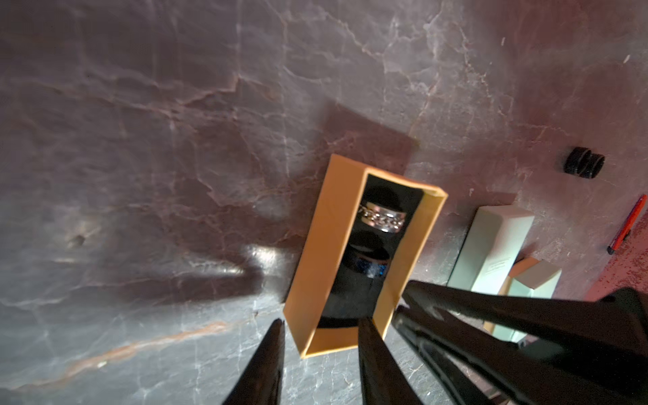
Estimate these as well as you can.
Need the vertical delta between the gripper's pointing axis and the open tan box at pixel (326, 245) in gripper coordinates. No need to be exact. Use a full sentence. The TCP, moving up or down in the tool frame to center on the open tan box at pixel (326, 245), needs to go 31 millimetres up.
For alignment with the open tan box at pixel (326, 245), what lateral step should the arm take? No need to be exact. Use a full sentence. To line the gripper up with the open tan box at pixel (326, 245), it needs to move 2 millimetres right.
